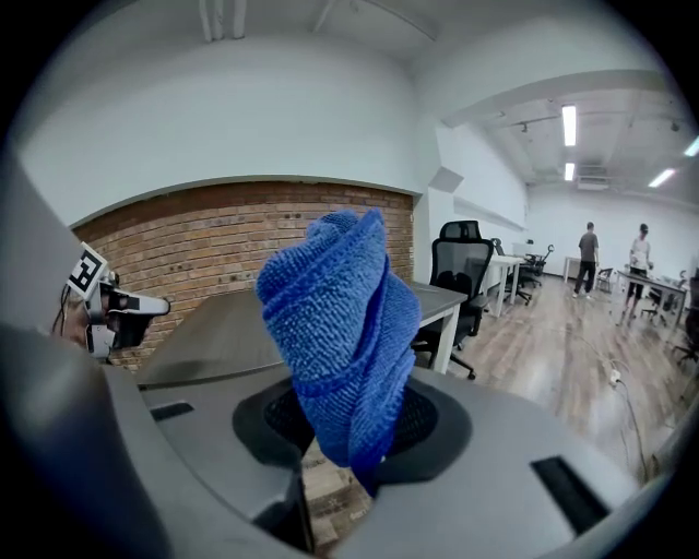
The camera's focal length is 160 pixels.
**Question:** Does the camera see the spot at pixel <498, 280> from a shorter distance than the spot at pixel <312, 157>?
**Answer:** no

**Question:** Estimate how far from the lens the spot at pixel <218, 260> is.
**Answer:** I'd say 2.8 feet.

**Question:** Guess how far the spot at pixel <504, 248> is from the lens.
**Answer:** Roughly 9.2 feet.

**Question:** Depth to the spot at pixel <405, 237>, please.
**Answer:** About 4.9 feet from the camera.

**Question:** The spot at pixel <411, 269> is how far from the camera?
**Answer:** Depth: 5.2 feet.

**Question:** Roughly how far is the spot at pixel <360, 191> from the spot at pixel <218, 260> in the actual scene?
**Answer:** That's roughly 3.7 feet.

**Question:** Distance from the spot at pixel <405, 237> to the spot at pixel <312, 157>?
**Answer:** Somewhere around 3.4 feet.

**Question:** Estimate depth: the spot at pixel <360, 191>.
**Answer:** Estimated at 3.9 feet.

